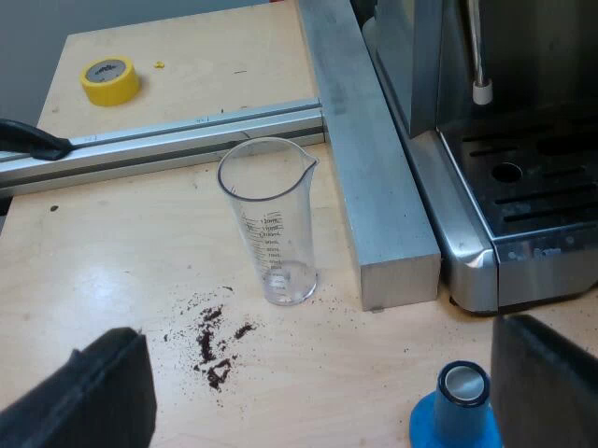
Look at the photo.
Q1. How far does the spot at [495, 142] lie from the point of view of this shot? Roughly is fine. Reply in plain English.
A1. The depth is 40 cm.

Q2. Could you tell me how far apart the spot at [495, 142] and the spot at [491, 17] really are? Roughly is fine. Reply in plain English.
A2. My estimate is 8 cm.

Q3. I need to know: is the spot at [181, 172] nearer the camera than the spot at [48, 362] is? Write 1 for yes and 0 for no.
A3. 0

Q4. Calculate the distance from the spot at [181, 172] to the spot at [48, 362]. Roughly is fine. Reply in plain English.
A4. They're about 20 cm apart.

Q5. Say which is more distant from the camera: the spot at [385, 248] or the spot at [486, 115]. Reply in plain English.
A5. The spot at [486, 115] is further away.

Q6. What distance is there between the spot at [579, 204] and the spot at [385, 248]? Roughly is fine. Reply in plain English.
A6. I'd say 12 cm.

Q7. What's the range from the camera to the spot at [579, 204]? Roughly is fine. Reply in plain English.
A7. Close to 35 cm.

